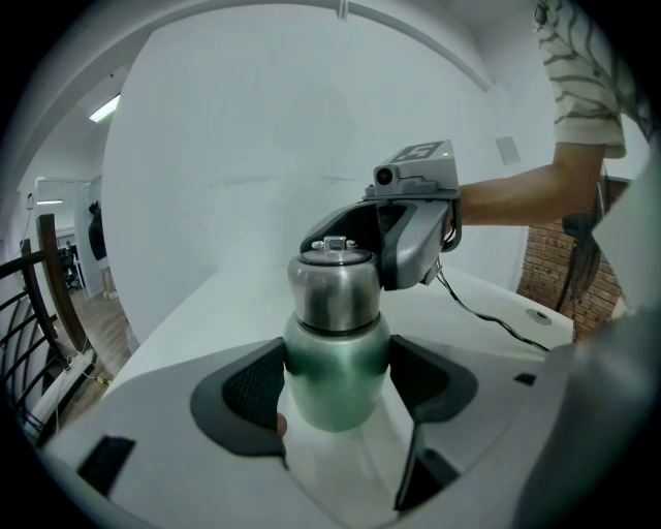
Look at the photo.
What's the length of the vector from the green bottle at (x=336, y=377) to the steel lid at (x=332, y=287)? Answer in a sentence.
distance from the green bottle at (x=336, y=377) to the steel lid at (x=332, y=287) is roughly 5.7 cm

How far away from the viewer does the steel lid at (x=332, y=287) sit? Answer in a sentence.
The depth at the steel lid at (x=332, y=287) is 7.6 cm.

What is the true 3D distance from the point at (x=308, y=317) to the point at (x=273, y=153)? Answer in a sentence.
A string stretched from the point at (x=308, y=317) to the point at (x=273, y=153) would measure 51.9 cm.

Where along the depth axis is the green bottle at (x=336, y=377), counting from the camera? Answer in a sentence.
The distance from the camera to the green bottle at (x=336, y=377) is 8.2 cm.

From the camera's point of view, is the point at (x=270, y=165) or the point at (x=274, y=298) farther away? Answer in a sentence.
Of the point at (x=274, y=298) and the point at (x=270, y=165), the more remote from the camera is the point at (x=270, y=165).

